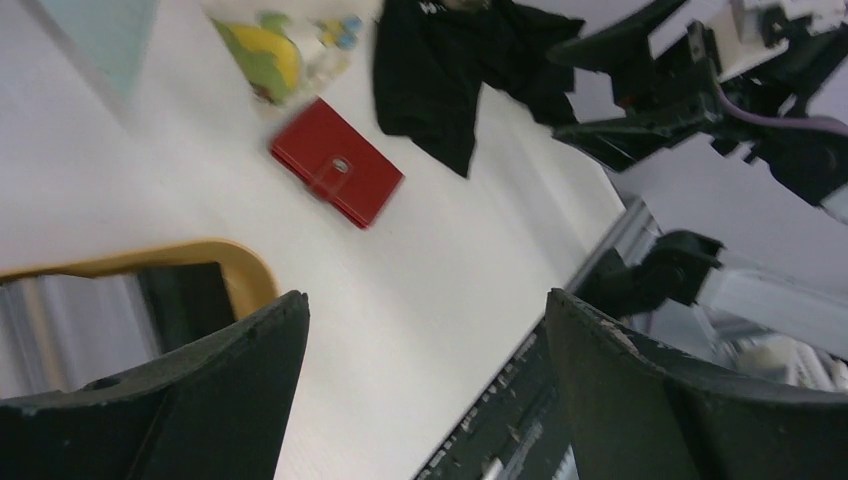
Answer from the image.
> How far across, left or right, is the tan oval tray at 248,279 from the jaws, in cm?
left 11.8 cm
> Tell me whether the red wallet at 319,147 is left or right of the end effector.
left
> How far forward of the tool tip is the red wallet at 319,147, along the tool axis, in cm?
20.7 cm
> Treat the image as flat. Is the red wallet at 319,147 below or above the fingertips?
above
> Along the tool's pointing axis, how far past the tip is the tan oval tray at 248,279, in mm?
82 mm
